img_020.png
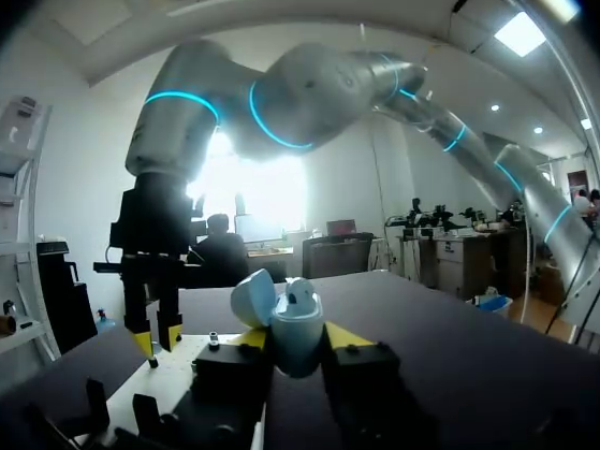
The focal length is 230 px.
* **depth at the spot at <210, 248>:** 1.63 m.
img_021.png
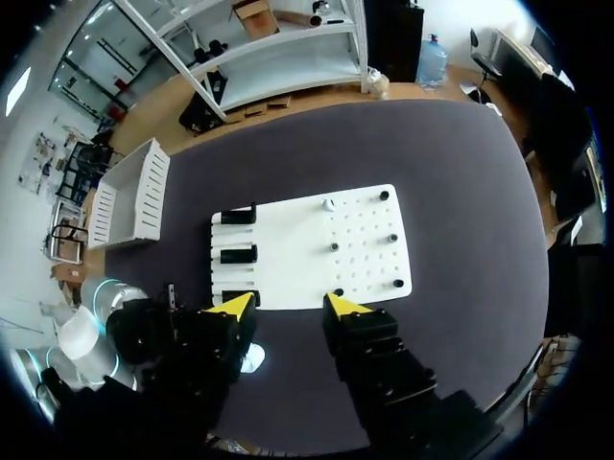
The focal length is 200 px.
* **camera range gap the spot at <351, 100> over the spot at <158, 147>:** 0.83 m.
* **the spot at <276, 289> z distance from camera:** 0.28 m.
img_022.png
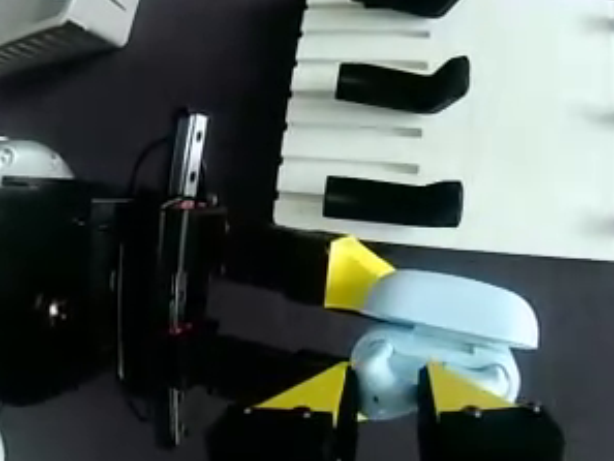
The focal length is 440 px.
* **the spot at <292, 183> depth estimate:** 0.25 m.
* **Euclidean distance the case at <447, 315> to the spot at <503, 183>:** 0.13 m.
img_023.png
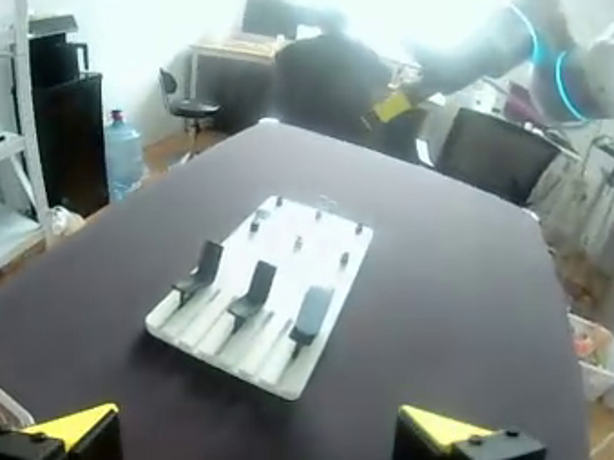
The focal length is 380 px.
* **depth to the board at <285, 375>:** 0.30 m.
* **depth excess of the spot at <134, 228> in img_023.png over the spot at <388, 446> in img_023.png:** 0.18 m.
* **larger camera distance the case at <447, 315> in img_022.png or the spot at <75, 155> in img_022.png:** The spot at <75, 155> in img_022.png.
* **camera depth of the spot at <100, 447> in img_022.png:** 0.31 m.
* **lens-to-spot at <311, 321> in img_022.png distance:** 0.25 m.
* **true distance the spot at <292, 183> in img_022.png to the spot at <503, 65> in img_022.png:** 0.14 m.
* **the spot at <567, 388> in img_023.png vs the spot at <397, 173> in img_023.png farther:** The spot at <397, 173> in img_023.png.
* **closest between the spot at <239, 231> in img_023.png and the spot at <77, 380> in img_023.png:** The spot at <77, 380> in img_023.png.
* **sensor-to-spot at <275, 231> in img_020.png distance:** 2.41 m.
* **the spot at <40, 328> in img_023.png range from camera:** 0.29 m.
